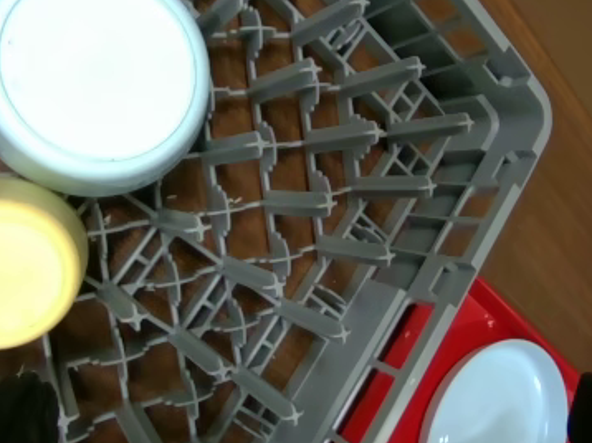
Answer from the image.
Prompt: Is the gripper's aim off the upturned blue bowl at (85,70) by no more than 5 cm?
Options: No | Yes
Response: No

Prompt: Distance, please: fingertips to the yellow cup.
Options: 8.1 cm | 15.5 cm
Response: 15.5 cm

Prompt: how far till the fingertips are even with the upturned blue bowl
Options: 34.9 cm | 161.8 cm | 75.2 cm | 16.2 cm
Response: 16.2 cm

